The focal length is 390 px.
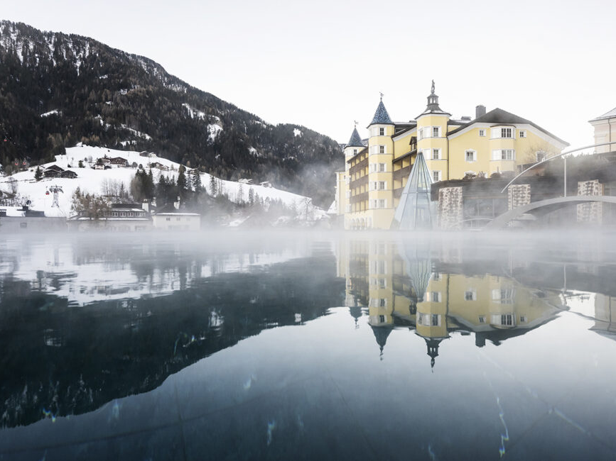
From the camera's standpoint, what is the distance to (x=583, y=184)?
25.2 metres

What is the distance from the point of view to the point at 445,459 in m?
1.50

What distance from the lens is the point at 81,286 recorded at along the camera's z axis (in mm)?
5540

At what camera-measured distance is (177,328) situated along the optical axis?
10.7 feet

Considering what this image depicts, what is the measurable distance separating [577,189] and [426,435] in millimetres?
29660

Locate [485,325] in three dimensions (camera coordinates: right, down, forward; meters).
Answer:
(1.48, 0.79, 3.26)

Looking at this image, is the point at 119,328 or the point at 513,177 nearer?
the point at 119,328

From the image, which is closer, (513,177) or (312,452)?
(312,452)

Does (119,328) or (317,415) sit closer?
(317,415)

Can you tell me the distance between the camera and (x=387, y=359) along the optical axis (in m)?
2.48

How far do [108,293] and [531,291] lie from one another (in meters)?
5.32

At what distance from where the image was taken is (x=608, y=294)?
4548 mm

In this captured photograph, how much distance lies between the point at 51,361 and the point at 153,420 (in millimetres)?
1171

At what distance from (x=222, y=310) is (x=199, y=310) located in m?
0.23

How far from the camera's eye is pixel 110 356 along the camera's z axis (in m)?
2.57

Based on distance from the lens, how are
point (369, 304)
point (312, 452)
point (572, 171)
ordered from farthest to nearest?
point (572, 171) > point (369, 304) > point (312, 452)

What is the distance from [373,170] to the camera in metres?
48.0

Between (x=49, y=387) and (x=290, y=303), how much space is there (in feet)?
8.41

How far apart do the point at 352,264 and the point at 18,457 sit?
7247 mm

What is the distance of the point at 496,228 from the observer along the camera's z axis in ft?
85.2

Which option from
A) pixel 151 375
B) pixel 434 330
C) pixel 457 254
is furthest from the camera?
pixel 457 254

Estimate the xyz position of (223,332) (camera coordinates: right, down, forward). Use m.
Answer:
(-0.69, 0.84, 3.15)

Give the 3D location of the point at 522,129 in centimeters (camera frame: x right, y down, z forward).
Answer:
(2147, -1014, 3919)
